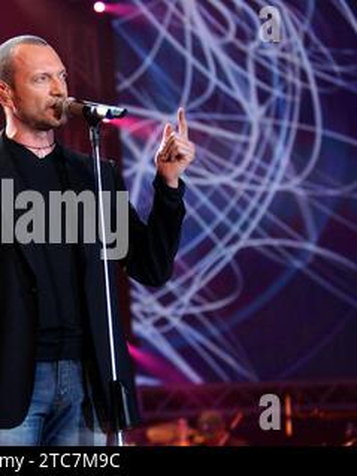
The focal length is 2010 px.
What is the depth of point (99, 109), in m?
4.215
